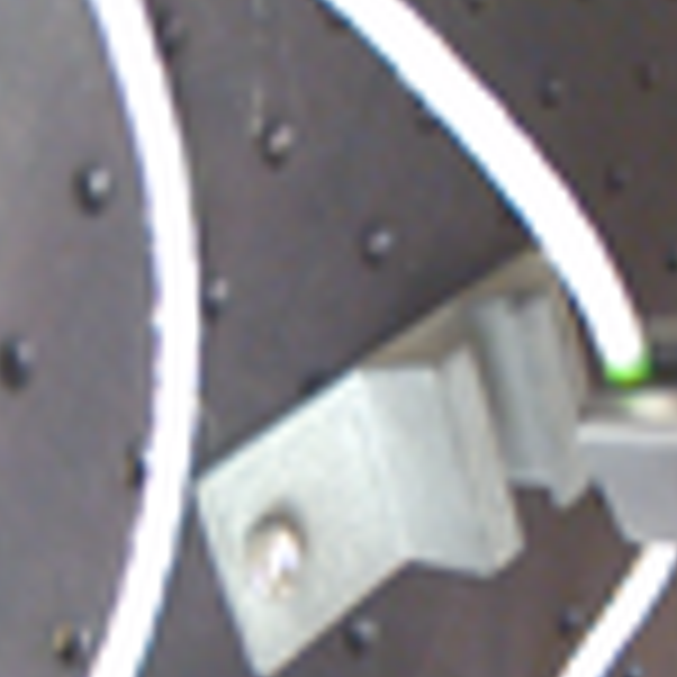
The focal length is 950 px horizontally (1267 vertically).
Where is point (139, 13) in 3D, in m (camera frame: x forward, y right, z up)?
(0.143, -0.031, 0.038)

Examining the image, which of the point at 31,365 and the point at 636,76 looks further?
the point at 636,76

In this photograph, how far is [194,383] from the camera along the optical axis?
157mm

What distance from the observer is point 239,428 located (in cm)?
16.1

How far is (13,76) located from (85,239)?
0.023 m

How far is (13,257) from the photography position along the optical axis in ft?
0.463

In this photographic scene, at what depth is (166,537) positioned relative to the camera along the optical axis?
14.7cm

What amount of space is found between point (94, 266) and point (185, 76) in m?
0.029

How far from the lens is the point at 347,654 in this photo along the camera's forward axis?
0.557 ft

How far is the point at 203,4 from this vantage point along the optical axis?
0.523 ft

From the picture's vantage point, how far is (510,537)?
0.157 m

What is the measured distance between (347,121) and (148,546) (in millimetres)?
69

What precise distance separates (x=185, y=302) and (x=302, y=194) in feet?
0.100

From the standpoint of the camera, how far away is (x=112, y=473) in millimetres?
148

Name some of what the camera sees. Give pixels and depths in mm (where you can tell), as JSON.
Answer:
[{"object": "cable", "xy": [401, 49]}, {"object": "grey bracket fixture", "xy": [374, 519], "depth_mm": 172}]

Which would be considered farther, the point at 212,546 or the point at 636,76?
the point at 636,76

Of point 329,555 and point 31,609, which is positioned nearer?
point 31,609

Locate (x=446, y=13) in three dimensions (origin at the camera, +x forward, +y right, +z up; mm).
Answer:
(187, 21, 50)
